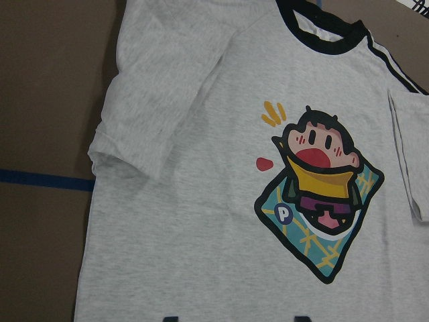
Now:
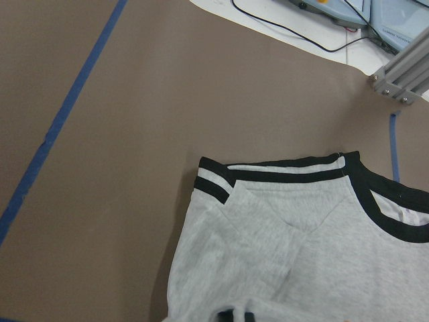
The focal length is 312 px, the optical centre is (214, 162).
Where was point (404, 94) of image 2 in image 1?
out of view
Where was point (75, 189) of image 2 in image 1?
[10, 45]
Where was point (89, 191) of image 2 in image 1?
[26, 47]
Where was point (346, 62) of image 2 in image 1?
out of view
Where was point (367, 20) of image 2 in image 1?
out of view
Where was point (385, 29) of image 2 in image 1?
out of view
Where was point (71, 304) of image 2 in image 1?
[32, 153]
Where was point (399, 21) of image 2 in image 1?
out of view
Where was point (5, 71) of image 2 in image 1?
out of view
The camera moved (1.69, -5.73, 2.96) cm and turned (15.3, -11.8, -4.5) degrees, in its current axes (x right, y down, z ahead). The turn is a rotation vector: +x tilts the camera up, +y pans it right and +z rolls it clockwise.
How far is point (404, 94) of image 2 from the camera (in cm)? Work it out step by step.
Same point in image 1: out of view, so can't triangulate
Estimated depth: about 44.7 cm
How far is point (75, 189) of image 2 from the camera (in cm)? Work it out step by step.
Same point in image 1: (10, 45)
Lens distortion: small
Without the rotation = (10, 45) rotated by (-15.3, 11.8, 4.5) degrees = (106, 129)
Shift in y = 129 - 189 = -60 px
Pixels from centre = 129 - 162 = -33 px
Depth = (focal length * move down - pixels from centre * move ahead) / shift = (312 * (-5.73) - (-33) * 2.96) / (-60) = (-1787.76 - (-97.68)) / (-60) = -1690.08 / (-60) = 28.2 cm
